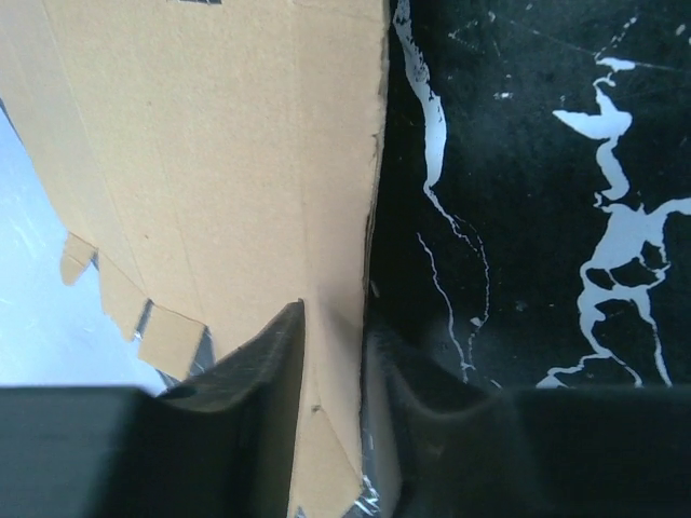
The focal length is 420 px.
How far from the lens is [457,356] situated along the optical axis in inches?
5.56

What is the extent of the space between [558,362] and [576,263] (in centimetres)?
3.2

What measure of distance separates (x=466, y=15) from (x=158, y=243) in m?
0.186

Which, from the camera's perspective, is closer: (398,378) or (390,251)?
(398,378)

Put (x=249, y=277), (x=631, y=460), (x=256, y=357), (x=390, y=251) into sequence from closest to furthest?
(x=631, y=460) < (x=256, y=357) < (x=390, y=251) < (x=249, y=277)

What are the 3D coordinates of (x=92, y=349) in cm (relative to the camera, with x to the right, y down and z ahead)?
(-22.8, 8.1, 39.0)

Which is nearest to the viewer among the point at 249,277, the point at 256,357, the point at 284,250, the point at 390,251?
the point at 256,357

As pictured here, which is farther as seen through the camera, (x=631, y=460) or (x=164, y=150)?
(x=164, y=150)

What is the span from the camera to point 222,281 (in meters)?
0.199

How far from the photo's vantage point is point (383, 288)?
0.484 feet

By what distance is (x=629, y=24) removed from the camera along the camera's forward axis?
0.243 ft

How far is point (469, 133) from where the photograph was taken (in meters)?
0.102

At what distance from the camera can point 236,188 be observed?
0.159m

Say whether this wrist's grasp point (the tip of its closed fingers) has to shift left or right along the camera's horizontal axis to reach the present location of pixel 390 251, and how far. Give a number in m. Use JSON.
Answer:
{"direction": "right", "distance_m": 0.019}

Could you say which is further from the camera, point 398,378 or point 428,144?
point 428,144

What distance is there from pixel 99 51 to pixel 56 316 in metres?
0.284

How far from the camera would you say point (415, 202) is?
122 mm

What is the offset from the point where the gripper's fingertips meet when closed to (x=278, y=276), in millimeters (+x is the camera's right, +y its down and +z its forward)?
(-22, -13, 20)

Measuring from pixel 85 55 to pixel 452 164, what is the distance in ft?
0.559

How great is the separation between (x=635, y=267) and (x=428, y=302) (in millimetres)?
59

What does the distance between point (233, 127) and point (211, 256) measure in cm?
7.1

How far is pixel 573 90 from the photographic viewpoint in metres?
0.084

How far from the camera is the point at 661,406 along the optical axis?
3.2 centimetres

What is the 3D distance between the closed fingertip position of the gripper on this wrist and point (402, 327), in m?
0.025

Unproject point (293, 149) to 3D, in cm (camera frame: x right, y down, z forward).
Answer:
(-1.4, -3.5, 13.1)

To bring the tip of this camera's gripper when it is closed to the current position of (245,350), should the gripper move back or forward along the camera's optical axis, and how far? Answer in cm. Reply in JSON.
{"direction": "back", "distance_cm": 5.0}

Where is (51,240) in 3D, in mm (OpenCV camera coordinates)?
(-246, -19, 359)
